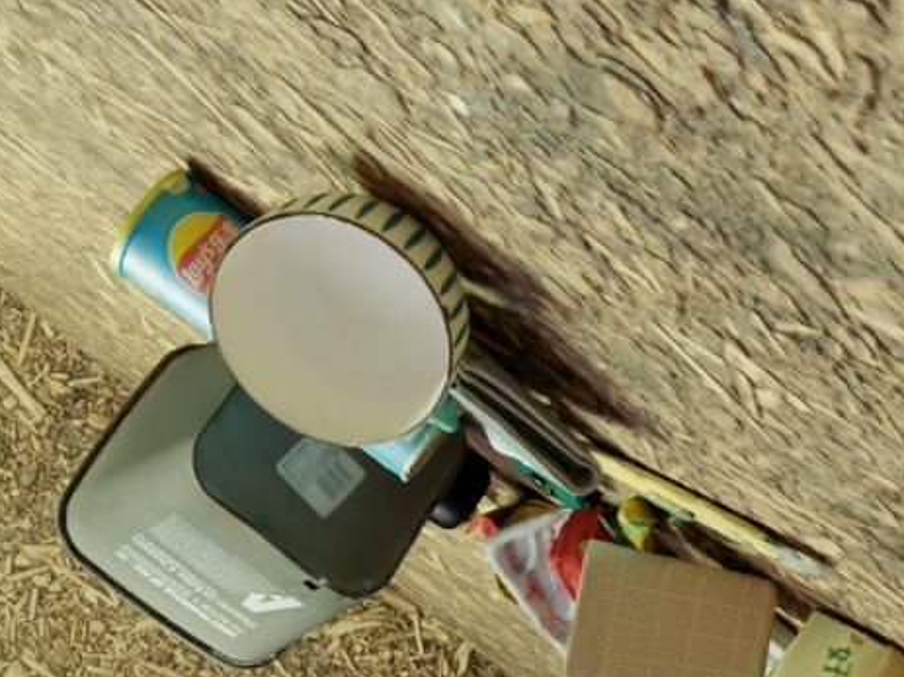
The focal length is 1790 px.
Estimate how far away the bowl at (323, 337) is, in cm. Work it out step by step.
Opposite edges: (211, 322), (468, 322)
True span across the view ≈ 11.7 cm
Span in pixels = 468 − 211 = 257 px
Depth = focal length × true span / span in pixels = 1790 × 11.7 / 257 = 81.5 cm
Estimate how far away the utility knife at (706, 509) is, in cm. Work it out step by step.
Opposite edges: (597, 464), (823, 569)
True span across the view ≈ 13.0 cm
Span in pixels = √((823 − 597)² + (569 − 464)²) = 249 px
Depth = focal length × true span / span in pixels = 1790 × 13.0 / 249 = 93.5 cm
